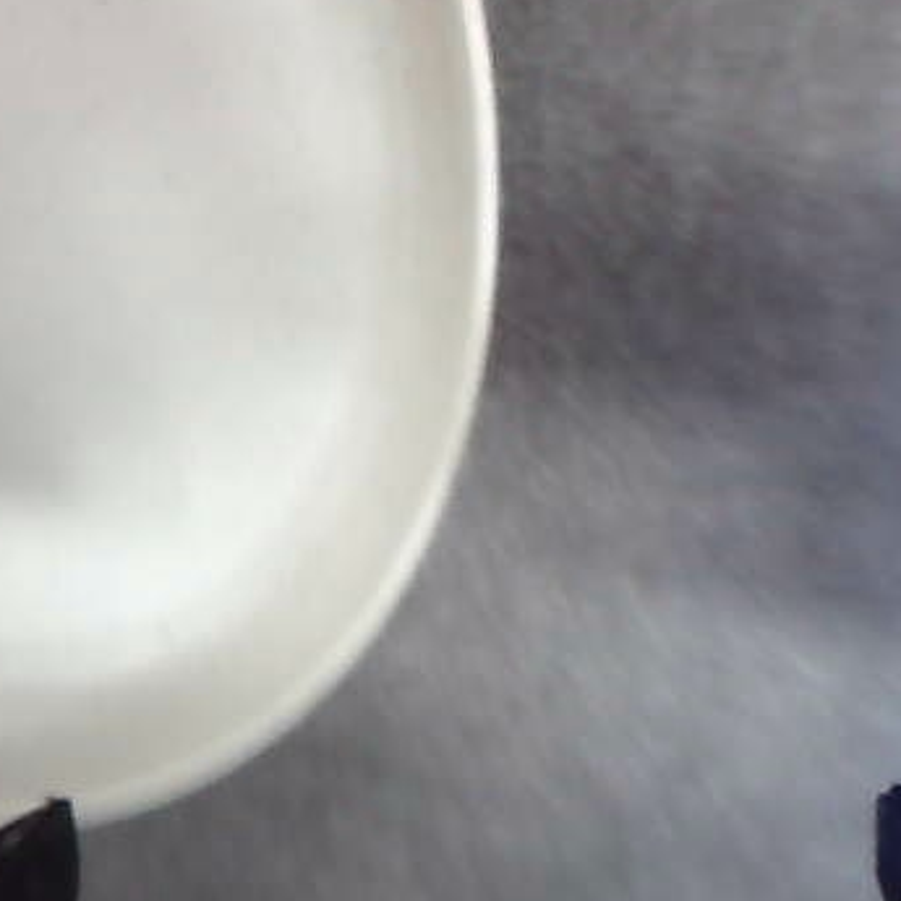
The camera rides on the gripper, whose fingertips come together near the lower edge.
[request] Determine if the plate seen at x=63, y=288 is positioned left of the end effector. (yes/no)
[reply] yes
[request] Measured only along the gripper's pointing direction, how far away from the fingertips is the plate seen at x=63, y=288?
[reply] 6.8 centimeters
